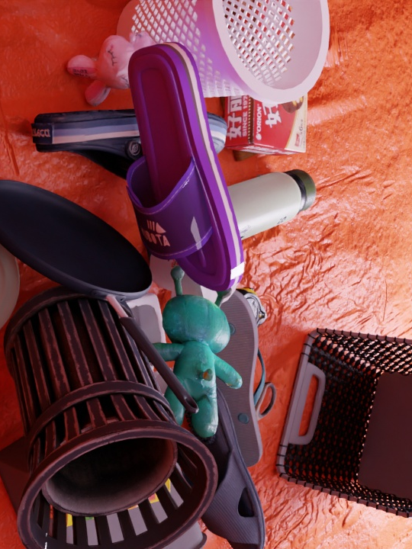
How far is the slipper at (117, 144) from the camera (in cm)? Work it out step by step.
Opposite edges: (32, 140), (225, 140)
Actual size parallel to the image plane ≈ 22.7 cm
Size in the image = 225 − 32 = 193 px
Focal length ≈ 700 px
Distance from the camera = focal length × actual size ÷ size in the image = 700 × 22.7 ÷ 193 = 82.3 cm
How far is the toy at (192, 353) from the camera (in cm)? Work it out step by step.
Opposite edges: (173, 266), (213, 436)
Actual size parallel to the image plane ≈ 19.4 cm
Size in the image = √((213 − 173)² + (436 − 266)²) = 175 px
Distance from the camera = focal length × actual size ÷ size in the image = 700 × 19.4 ÷ 175 = 77.6 cm
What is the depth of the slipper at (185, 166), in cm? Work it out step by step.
Opposite edges: (144, 47), (207, 289)
Actual size parallel to the image plane ≈ 26.1 cm
Size in the image = √((207 − 144)² + (289 − 47)²) = 250 px
Distance from the camera = focal length × actual size ÷ size in the image = 700 × 26.1 ÷ 250 = 73.1 cm
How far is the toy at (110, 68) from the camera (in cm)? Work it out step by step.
Opposite edges: (74, 75), (147, 33)
Actual size parallel to the image plane ≈ 9.6 cm
Size in the image = √((147 − 74)² + (75 − 33)²) = 84 px
Distance from the camera = focal length × actual size ÷ size in the image = 700 × 9.6 ÷ 84 = 80.0 cm
